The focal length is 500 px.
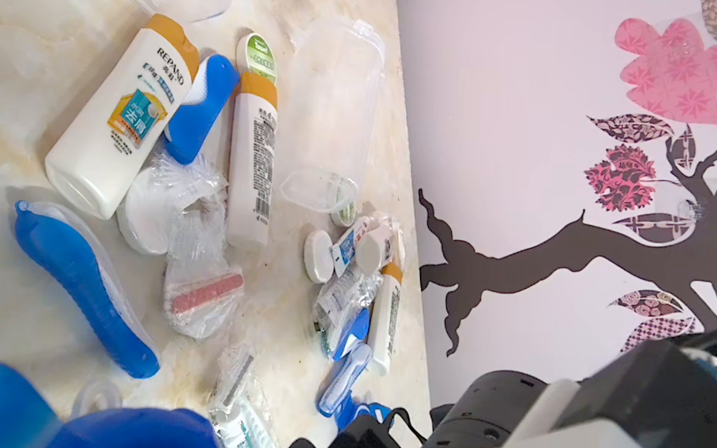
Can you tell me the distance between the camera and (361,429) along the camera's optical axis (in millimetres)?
170

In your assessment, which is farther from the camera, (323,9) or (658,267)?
(658,267)

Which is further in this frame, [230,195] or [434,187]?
[434,187]

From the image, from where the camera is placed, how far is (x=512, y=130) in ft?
2.701

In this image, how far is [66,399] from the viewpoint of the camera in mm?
213

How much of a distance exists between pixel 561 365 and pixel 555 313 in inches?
2.77

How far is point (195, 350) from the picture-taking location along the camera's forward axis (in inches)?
11.80

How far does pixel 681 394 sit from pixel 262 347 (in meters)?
0.300

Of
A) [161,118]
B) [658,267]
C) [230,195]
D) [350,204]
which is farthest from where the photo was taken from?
[658,267]

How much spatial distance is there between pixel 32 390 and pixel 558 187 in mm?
750

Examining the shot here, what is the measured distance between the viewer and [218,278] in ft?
1.035

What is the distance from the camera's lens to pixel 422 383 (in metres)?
0.746

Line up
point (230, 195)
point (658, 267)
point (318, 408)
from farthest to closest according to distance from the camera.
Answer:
point (658, 267), point (318, 408), point (230, 195)

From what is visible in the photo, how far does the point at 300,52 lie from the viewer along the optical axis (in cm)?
45.5

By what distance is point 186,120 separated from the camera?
288 millimetres

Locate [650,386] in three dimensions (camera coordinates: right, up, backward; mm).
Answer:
(54, -29, -107)

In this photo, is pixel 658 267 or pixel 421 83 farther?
pixel 421 83

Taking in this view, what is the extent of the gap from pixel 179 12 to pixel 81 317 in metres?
0.168

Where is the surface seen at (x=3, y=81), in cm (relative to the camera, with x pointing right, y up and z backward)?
(-15.6, 5.9, -19.4)

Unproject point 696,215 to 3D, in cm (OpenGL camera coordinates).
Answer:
(43.3, 1.1, -74.2)

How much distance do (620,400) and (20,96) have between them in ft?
0.783

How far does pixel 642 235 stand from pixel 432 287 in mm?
296

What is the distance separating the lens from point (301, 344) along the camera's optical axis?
425 millimetres
